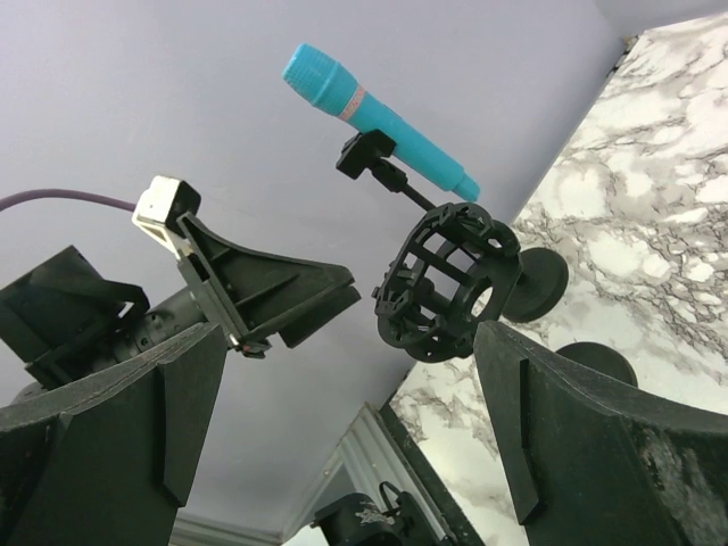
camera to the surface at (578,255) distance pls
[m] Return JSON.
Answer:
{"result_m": 0.566}
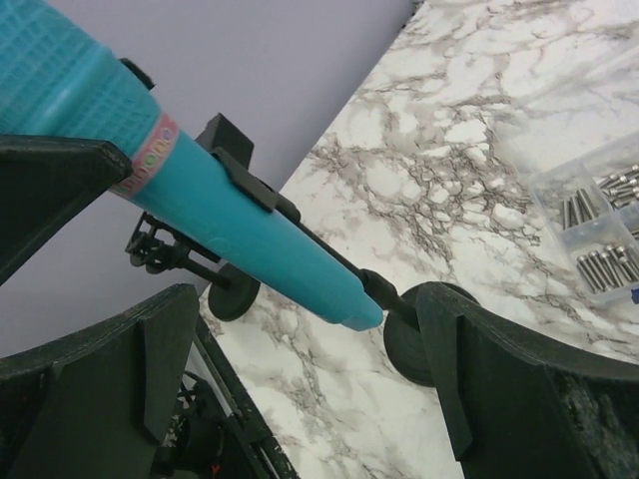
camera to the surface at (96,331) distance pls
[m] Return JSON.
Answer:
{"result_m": 0.095}
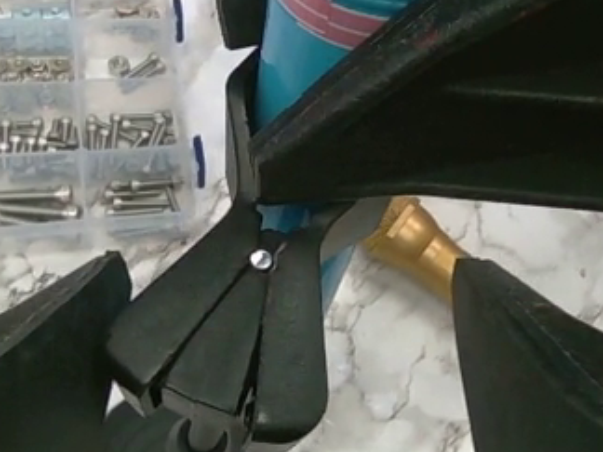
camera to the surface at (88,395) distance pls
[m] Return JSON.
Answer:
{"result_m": 0.121}
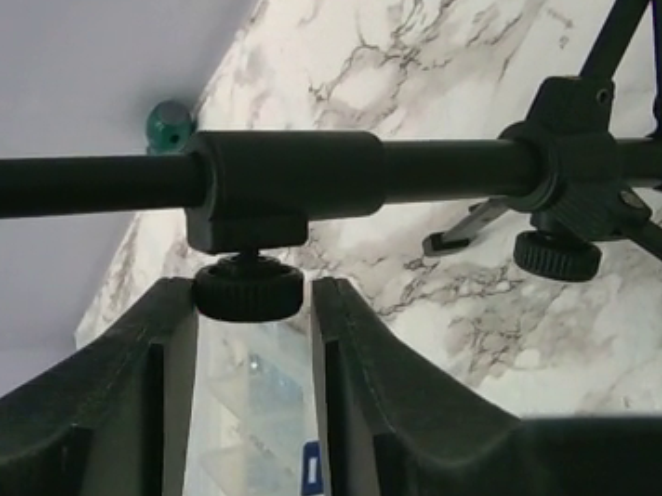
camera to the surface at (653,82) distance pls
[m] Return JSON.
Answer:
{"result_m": 0.228}
